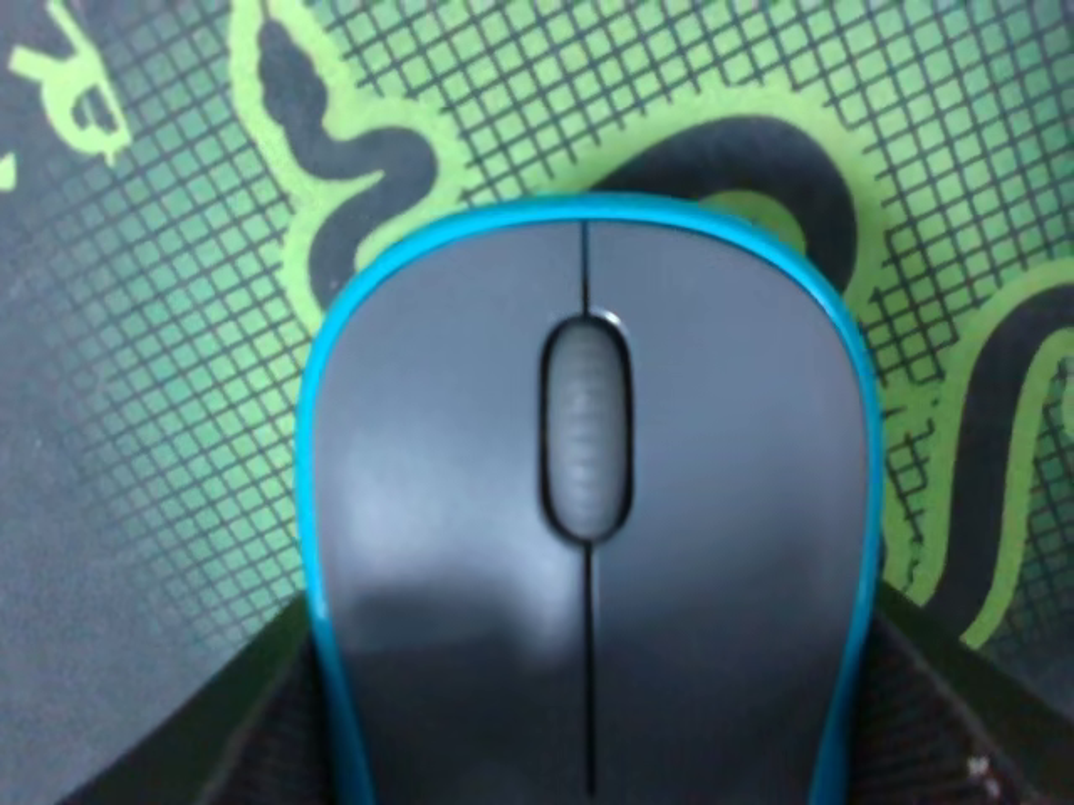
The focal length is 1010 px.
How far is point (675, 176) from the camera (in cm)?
13.1
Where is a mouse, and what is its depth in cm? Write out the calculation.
Position in the image: (588, 505)
Edges: (297, 498), (880, 498)
Size in pixels = 880 - 297 = 583 px
Physical size ~ 5.5 cm
Depth = focal length * physical size / size in pixels = 1010 * 5.5 / 583 = 9.5 cm
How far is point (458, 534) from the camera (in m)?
0.092
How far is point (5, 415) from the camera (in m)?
0.144
